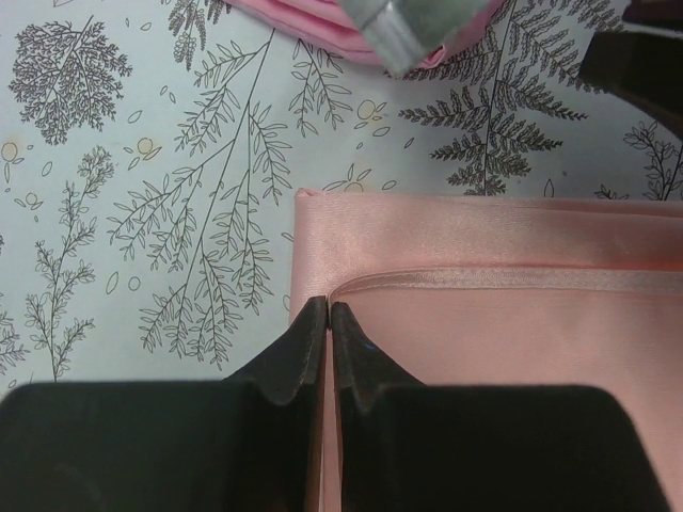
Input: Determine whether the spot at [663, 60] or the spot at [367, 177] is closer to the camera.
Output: the spot at [663, 60]
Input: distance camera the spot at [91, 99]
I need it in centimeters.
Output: 19.0 cm
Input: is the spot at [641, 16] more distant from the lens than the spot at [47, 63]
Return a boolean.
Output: false
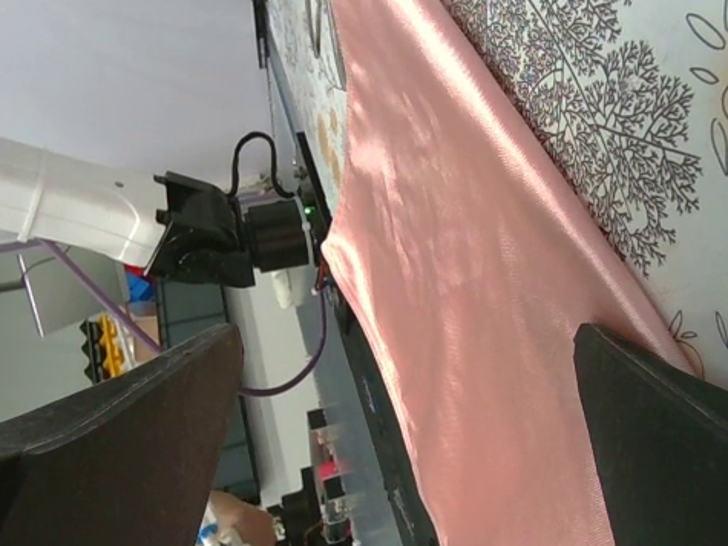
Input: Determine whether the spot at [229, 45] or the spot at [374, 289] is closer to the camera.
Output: the spot at [374, 289]
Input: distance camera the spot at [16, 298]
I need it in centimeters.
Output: 285.6 cm
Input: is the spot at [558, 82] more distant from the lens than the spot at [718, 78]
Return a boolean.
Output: true
